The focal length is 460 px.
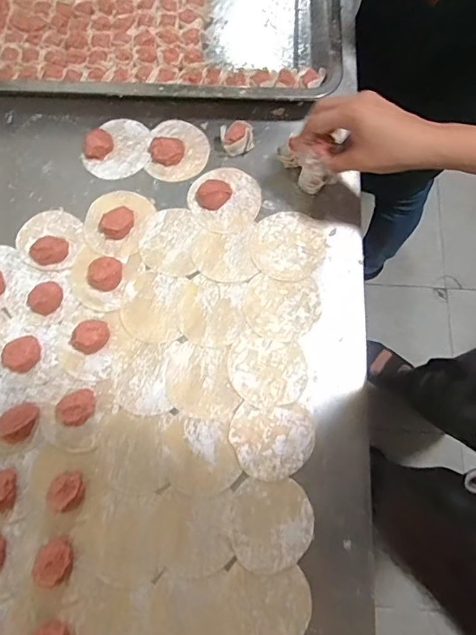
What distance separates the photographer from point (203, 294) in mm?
504

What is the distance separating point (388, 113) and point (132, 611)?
501 millimetres

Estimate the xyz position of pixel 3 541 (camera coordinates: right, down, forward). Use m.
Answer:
(-0.221, 0.206, 0.451)

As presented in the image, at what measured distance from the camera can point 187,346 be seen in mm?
493

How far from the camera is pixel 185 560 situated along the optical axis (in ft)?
1.496

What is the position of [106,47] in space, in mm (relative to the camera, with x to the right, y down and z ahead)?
(-165, -339, 530)

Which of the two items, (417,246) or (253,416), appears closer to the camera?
(253,416)

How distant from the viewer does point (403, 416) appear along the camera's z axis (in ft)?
4.129

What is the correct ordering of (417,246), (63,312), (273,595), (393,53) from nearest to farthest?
(273,595)
(63,312)
(393,53)
(417,246)

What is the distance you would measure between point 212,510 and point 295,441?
0.338ft

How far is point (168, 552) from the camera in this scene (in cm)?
45.8

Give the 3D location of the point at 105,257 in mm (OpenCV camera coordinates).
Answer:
(-147, -69, 498)

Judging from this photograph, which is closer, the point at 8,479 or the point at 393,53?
the point at 8,479

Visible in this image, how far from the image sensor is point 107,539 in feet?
1.502

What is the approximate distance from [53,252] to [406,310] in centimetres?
106.9

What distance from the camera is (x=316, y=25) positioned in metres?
0.574

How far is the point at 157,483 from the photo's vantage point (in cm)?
46.7

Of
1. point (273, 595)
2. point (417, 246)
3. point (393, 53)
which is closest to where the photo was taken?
point (273, 595)

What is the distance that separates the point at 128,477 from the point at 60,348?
0.490 ft

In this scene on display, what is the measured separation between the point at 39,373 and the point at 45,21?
0.440 meters

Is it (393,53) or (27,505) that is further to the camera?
(393,53)

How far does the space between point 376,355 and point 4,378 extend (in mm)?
956

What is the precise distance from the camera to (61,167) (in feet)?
1.748
